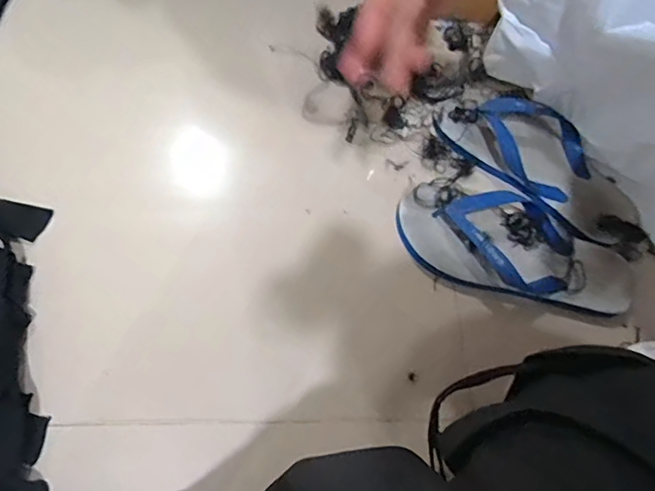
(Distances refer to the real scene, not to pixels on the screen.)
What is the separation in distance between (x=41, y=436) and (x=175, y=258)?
0.721ft

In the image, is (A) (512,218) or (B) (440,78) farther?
(B) (440,78)

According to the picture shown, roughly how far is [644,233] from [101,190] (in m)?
0.641

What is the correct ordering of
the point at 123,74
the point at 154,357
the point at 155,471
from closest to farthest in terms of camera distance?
the point at 155,471, the point at 154,357, the point at 123,74

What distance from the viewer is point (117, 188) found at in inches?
23.58

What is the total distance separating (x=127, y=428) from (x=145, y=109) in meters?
0.380

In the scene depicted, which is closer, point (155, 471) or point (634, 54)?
point (155, 471)

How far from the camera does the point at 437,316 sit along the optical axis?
0.588m

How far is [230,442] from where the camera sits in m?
0.509

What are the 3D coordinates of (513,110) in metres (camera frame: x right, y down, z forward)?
(0.229, -0.167, 0.670)

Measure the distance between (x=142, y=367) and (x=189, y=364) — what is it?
4.9 centimetres

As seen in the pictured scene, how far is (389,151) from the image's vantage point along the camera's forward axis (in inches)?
26.63

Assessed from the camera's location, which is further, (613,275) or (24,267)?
(613,275)

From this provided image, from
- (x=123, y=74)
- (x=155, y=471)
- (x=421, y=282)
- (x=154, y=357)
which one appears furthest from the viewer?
(x=123, y=74)

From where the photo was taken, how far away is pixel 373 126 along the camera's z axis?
685mm

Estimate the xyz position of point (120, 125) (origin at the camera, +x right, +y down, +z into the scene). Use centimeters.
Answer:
(-25.7, -14.9, 63.3)

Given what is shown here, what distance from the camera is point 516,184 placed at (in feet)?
2.162

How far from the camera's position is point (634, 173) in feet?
2.128

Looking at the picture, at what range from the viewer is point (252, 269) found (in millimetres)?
577

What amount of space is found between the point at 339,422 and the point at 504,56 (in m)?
0.499

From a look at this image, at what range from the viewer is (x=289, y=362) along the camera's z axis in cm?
54.8

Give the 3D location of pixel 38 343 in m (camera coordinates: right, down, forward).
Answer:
(-0.301, 0.103, 0.525)

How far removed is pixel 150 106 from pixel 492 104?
1.415 ft
